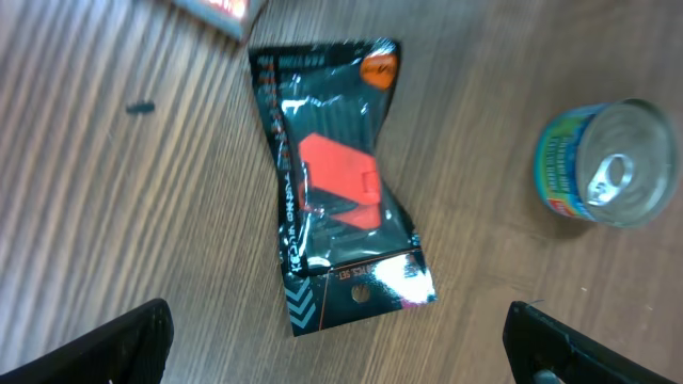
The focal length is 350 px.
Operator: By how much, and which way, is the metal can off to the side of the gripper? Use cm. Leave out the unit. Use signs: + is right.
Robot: +15.4
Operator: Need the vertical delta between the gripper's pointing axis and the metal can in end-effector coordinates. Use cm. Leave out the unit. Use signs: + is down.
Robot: -0.3
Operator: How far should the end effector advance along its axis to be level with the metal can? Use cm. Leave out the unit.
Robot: 11.6
